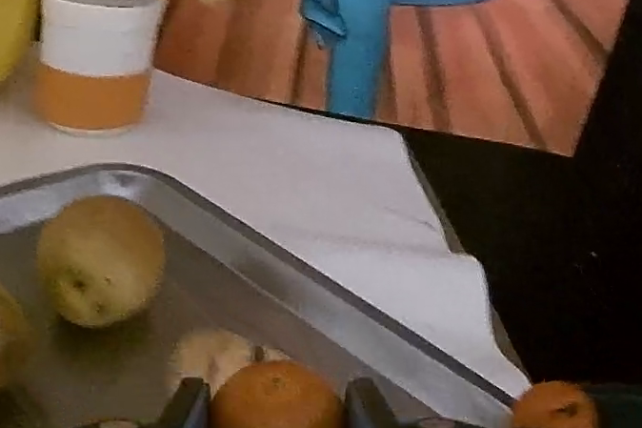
Looking at the large round yellow fruit at (104, 248) and the orange at (278, 420), the camera sits closer to the orange.
The real-world width of the large round yellow fruit at (104, 248) is close to 5 cm.
The distance from the camera to the metal tray at (230, 278) is 35 cm.
